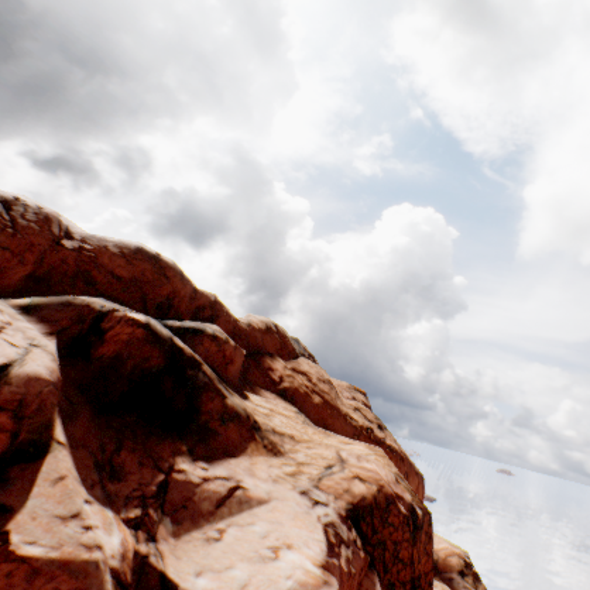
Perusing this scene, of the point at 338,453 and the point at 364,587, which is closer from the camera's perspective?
the point at 364,587

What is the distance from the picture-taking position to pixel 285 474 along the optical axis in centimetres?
2059

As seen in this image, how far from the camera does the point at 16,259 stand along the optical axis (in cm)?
2319

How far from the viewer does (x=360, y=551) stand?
1798cm

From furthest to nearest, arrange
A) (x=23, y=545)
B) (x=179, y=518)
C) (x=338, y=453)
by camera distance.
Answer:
(x=338, y=453), (x=179, y=518), (x=23, y=545)

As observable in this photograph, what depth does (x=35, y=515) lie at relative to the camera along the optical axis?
43.6 ft

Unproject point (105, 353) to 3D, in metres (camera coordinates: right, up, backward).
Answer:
(-7.60, -2.24, -20.17)

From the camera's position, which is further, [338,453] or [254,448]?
[338,453]

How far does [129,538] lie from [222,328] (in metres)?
17.2

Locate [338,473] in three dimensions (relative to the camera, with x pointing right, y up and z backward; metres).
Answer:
(2.10, -7.86, -21.40)

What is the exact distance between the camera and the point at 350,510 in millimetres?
19483

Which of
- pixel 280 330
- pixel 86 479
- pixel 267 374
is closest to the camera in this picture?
pixel 86 479

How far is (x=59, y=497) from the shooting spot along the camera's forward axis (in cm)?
1383

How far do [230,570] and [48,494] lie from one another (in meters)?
5.54

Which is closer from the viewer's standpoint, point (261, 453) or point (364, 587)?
point (364, 587)

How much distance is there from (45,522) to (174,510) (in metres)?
4.55

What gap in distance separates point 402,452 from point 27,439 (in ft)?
109

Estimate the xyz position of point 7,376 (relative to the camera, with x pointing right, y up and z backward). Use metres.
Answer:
(-8.50, -2.29, -15.30)

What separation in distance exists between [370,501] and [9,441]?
1343cm

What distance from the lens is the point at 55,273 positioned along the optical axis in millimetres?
24102

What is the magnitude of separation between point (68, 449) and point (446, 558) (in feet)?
132

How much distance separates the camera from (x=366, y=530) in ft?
63.1

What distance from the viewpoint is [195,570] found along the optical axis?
14.9m
